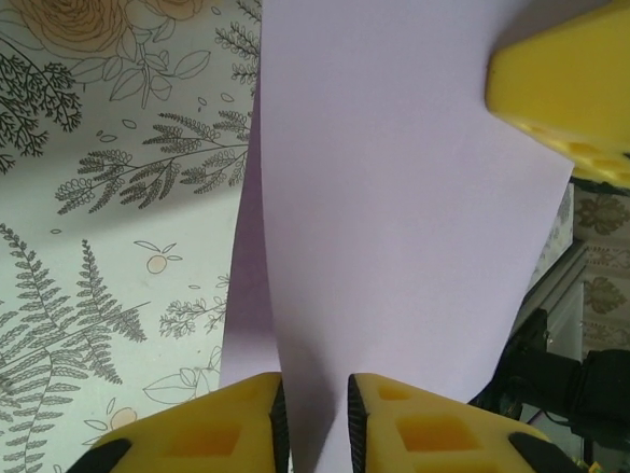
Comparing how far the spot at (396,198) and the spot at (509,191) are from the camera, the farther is the spot at (509,191).
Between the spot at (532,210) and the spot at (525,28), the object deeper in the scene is the spot at (532,210).
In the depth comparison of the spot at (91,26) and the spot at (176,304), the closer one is the spot at (91,26).
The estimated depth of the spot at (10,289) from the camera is 14.2 centimeters.
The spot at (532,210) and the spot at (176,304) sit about 14.7 centimeters from each other.
